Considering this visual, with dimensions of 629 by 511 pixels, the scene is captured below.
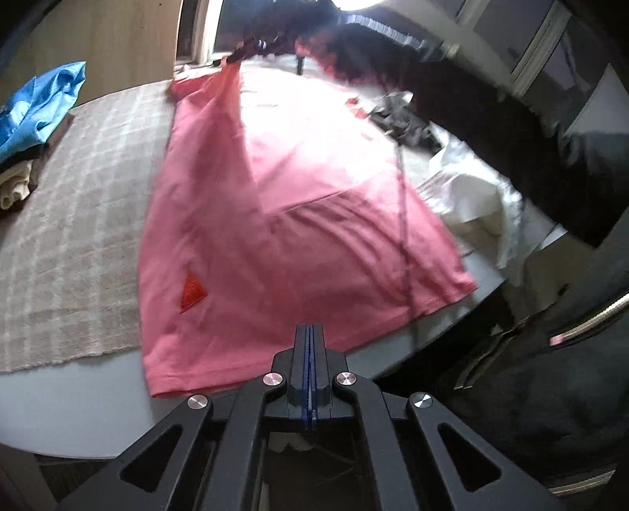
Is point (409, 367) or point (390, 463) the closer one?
point (390, 463)

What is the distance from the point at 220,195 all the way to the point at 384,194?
0.672 ft

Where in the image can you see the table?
(77,412)

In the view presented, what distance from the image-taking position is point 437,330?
22.9 centimetres

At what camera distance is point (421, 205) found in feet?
1.054

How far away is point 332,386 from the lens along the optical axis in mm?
74

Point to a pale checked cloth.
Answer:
[77, 203]

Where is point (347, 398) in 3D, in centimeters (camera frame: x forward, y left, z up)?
(6.8, -1.1, -4.6)

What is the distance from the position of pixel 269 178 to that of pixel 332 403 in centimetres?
24.2

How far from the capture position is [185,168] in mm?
227

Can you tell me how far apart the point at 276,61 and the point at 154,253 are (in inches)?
26.13

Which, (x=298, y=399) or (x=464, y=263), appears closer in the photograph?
(x=298, y=399)

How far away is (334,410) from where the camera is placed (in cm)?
6.4

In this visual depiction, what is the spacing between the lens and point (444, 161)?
0.400 metres

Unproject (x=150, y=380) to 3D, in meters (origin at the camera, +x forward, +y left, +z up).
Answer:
(0.132, 0.121, -0.090)

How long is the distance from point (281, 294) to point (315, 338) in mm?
100

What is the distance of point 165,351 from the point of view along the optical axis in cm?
14.7

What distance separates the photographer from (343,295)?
0.703ft
